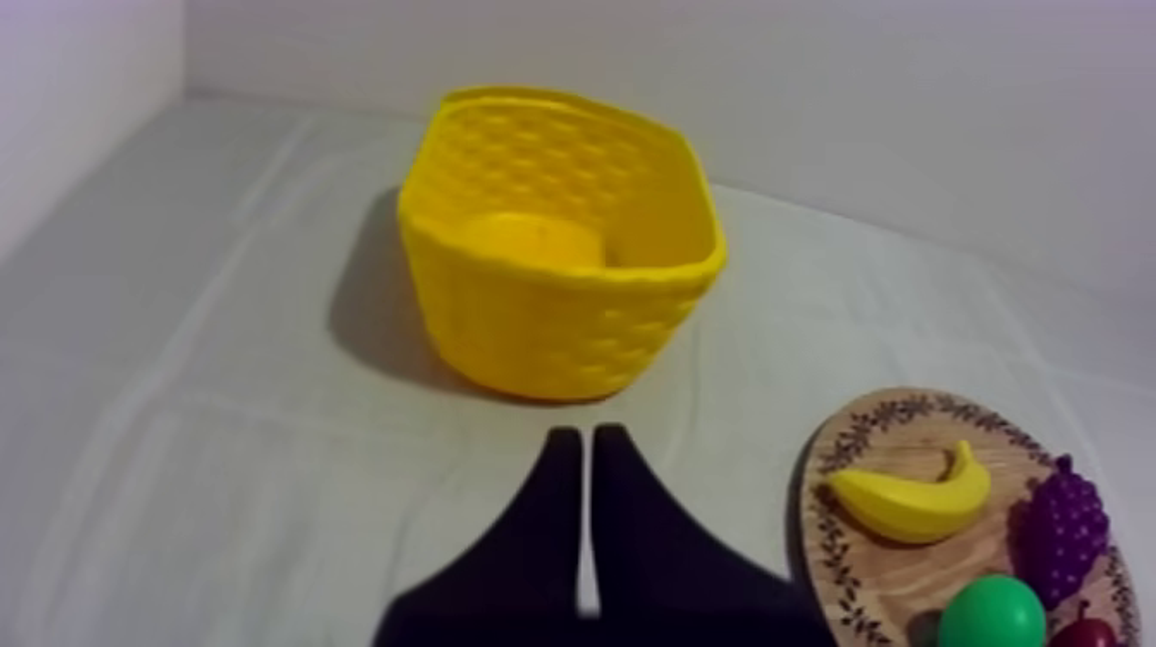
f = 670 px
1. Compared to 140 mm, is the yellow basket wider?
yes
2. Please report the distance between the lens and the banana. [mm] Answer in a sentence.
The camera is 363 mm from the banana.
